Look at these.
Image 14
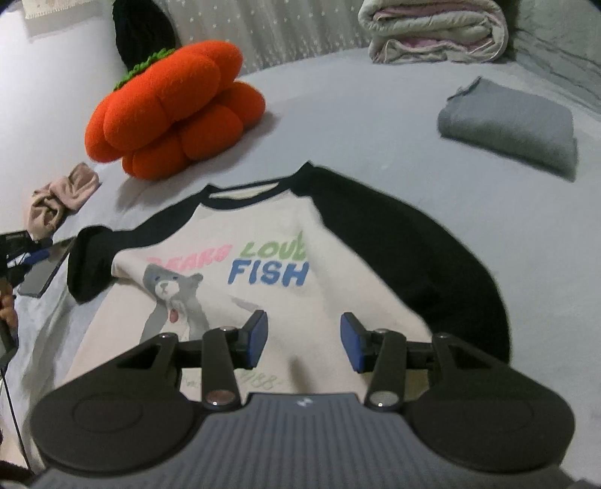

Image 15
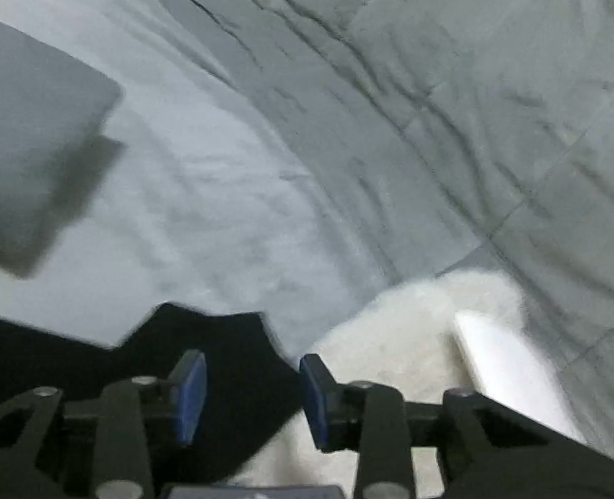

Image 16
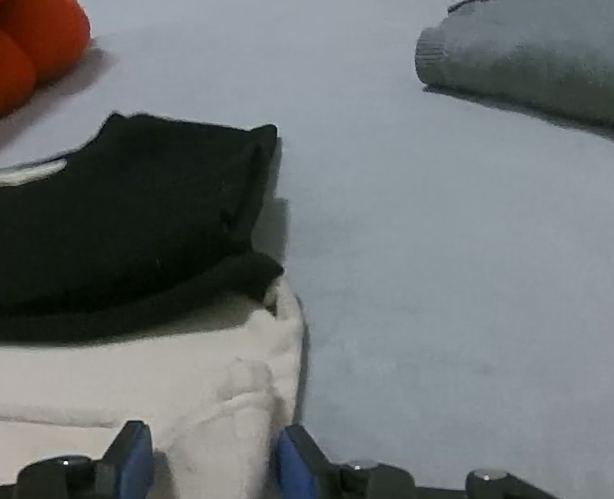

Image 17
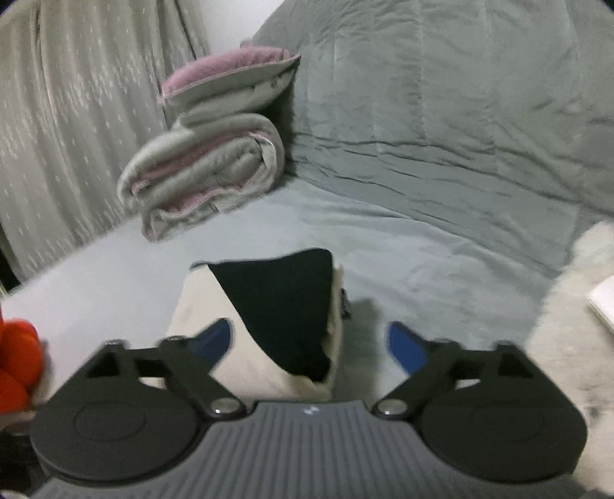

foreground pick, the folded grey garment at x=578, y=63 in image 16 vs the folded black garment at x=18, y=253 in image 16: the folded black garment
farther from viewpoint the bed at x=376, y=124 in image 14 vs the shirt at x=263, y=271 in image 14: the bed
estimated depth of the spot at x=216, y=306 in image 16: 8.7 inches
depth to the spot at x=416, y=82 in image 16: 15.3 inches
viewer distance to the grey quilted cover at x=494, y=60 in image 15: 15.7 inches
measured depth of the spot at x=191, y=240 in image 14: 11.6 inches
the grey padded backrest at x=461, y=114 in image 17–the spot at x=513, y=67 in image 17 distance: 4.9 inches
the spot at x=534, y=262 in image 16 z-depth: 8.9 inches
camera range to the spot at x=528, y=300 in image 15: 14.4 inches
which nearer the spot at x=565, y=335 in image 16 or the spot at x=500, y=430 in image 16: the spot at x=500, y=430 in image 16
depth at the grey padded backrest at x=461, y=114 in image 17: 14.2 inches
